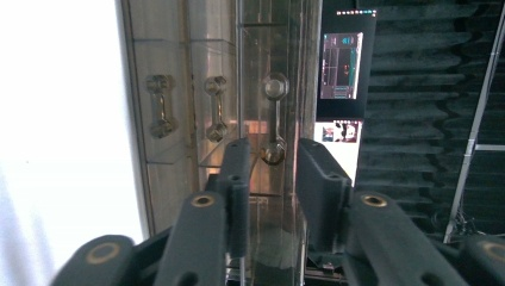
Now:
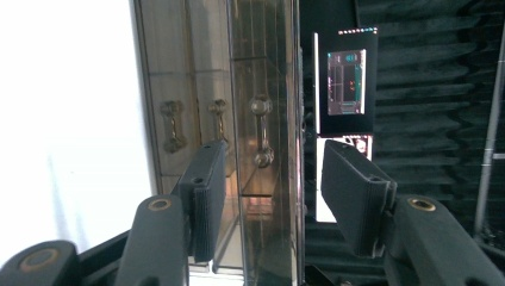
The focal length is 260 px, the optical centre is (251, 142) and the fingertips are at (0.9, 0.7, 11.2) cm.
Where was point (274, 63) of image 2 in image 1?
[291, 35]
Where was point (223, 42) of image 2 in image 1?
[223, 8]
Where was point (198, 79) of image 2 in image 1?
[193, 50]
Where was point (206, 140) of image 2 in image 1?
[201, 123]
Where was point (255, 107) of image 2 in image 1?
[269, 89]
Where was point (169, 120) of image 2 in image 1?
[158, 99]
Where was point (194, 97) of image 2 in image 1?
[189, 71]
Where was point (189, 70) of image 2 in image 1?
[183, 39]
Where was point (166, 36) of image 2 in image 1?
out of view
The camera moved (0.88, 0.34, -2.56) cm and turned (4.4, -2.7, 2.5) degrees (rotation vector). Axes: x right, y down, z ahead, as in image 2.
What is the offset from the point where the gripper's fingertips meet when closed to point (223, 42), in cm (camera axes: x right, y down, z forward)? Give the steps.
Same point in image 1: (223, 8)
Lens distortion: small
Without the rotation = (223, 8) rotated by (-4.4, 2.7, -2.5) degrees = (231, 34)
Shift in x = 231 - 223 = 8 px, too small to triangulate
Depth ~ 15.9 cm
Right of the camera = (x - centre x) * depth / focal length = (223 - 251) * 15.9 / 260 = -1.7 cm
Down from the camera = (y - centre y) * depth / focal length = (42 - 142) * 15.9 / 260 = -6.1 cm
Offset = (right, down, depth) - fingertips = (-1.7, -6.1, 15.9) - (0.9, 0.7, 11.2) = (-2.6, -6.8, 4.7) cm
Between the fingers? no
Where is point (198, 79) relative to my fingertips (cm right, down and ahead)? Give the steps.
Same point in image 1: (193, 50)
Lens distortion: small
Without the rotation = (193, 50) rotated by (-4.4, 2.7, -2.5) degrees = (204, 75)
Shift in x = 204 - 198 = 6 px, too small to triangulate
Depth ~ 16.8 cm
Right of the camera = (x - centre x) * depth / focal length = (198 - 251) * 16.8 / 260 = -3.4 cm
Down from the camera = (y - centre y) * depth / focal length = (79 - 142) * 16.8 / 260 = -4.1 cm
Offset = (right, down, depth) - fingertips = (-3.4, -4.1, 16.8) - (0.9, 0.7, 11.2) = (-4.3, -4.8, 5.6) cm
Between the fingers? no
